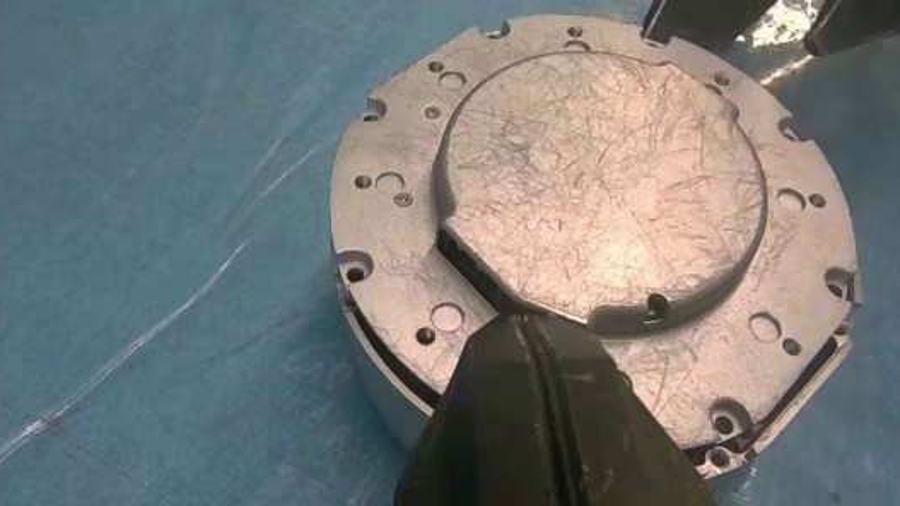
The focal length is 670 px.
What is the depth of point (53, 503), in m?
0.120
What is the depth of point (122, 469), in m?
0.125
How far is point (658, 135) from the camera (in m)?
0.121
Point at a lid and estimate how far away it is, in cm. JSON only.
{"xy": [605, 197], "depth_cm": 11.4}
